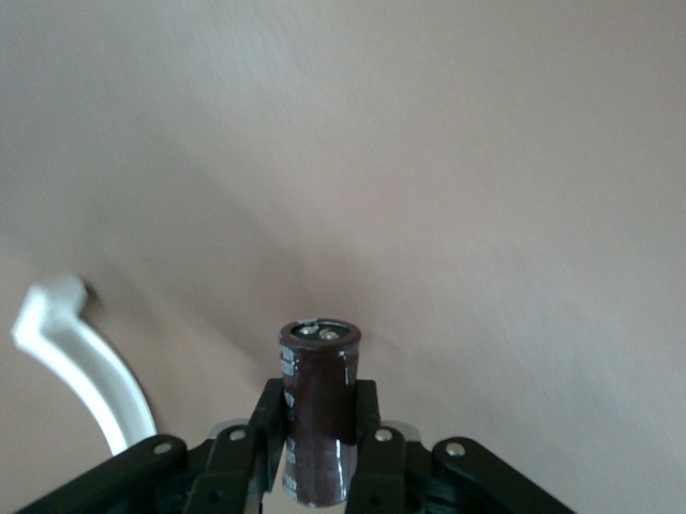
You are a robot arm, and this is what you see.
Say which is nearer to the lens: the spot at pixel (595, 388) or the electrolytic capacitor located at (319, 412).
the electrolytic capacitor located at (319, 412)
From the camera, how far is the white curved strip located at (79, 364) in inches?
7.0 inches
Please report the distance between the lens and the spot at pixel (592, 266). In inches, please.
7.3 inches
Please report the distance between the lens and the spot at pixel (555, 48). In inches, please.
6.8 inches
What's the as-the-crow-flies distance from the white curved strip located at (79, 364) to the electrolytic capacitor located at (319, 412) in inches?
4.5 inches
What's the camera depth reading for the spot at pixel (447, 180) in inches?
7.2 inches
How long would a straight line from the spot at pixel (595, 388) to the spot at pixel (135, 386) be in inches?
8.6 inches
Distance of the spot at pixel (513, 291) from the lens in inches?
7.4 inches
